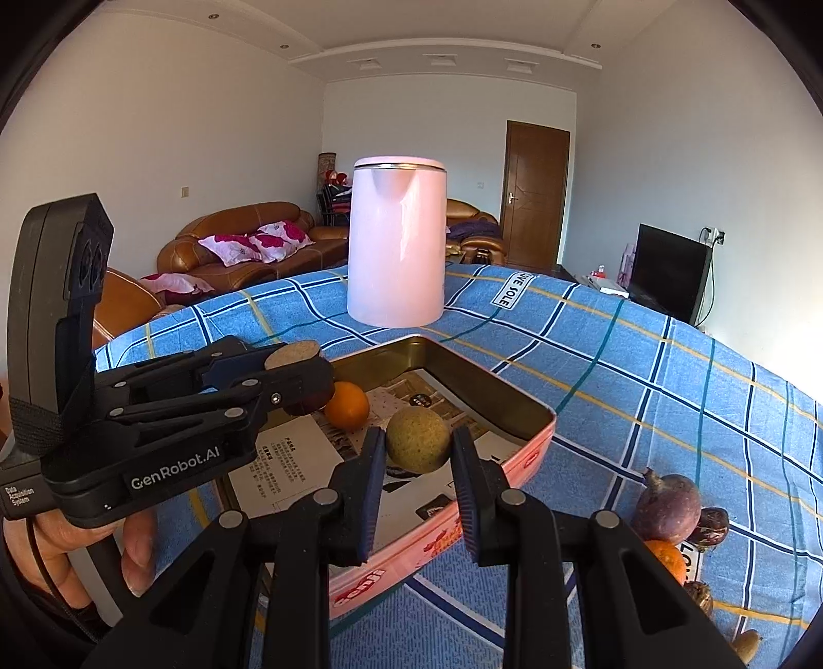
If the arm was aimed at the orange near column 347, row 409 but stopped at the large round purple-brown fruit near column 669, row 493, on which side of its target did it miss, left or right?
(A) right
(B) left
A
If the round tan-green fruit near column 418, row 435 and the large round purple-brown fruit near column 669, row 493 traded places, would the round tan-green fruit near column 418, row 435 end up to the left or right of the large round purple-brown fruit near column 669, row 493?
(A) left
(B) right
B
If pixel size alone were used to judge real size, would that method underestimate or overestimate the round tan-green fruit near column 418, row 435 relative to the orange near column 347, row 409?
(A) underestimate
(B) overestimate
B
